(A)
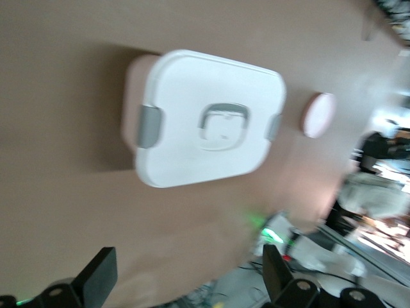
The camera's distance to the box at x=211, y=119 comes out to 452 mm.
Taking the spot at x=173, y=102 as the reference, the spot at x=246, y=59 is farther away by 256 mm.
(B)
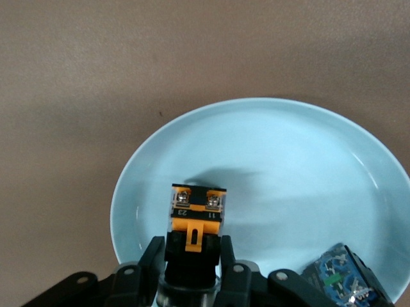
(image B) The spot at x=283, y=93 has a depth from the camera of 138 mm.
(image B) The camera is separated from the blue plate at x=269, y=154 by 148 mm.
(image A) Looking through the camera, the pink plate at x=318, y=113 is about 970 mm away.
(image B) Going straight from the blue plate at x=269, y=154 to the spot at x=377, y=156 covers 56 mm.
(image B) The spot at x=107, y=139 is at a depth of 163 mm.
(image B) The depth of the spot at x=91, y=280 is 109 mm.
